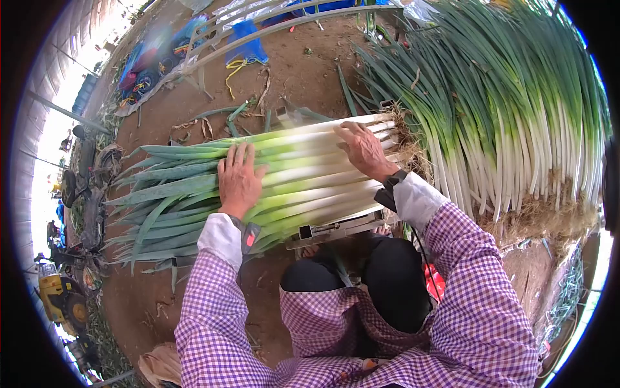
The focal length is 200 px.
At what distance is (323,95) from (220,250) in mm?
892

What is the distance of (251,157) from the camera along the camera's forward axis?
43.3 centimetres

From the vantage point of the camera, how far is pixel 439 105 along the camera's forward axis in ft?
2.058

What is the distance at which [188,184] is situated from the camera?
1.335 ft

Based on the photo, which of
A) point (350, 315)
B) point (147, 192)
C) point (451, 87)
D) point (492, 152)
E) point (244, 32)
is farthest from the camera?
point (244, 32)

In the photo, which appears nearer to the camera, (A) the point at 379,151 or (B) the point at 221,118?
(A) the point at 379,151

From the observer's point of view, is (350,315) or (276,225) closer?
(350,315)

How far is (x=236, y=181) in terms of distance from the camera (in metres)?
0.391

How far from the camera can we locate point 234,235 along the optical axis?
32.2cm

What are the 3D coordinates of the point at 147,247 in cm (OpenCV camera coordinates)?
(-49.3, 17.7, 40.6)

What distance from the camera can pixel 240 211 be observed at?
373 mm

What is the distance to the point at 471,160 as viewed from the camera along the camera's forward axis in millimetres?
631

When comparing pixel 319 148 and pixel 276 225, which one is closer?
pixel 276 225

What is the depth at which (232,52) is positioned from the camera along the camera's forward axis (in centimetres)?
99.6

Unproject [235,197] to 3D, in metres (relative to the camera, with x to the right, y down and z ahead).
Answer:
(-0.165, 0.021, 0.382)

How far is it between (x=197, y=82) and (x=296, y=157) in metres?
0.913

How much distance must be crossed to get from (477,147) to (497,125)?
0.138 metres

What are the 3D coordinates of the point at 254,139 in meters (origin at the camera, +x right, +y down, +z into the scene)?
(-0.160, -0.123, 0.488)

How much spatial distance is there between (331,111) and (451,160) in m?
0.588

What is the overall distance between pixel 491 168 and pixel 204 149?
980 millimetres

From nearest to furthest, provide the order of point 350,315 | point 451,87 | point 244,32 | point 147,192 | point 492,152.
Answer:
point 350,315, point 147,192, point 492,152, point 451,87, point 244,32

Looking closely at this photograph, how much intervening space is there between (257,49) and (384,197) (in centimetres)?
116.5

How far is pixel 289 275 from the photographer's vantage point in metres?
0.327
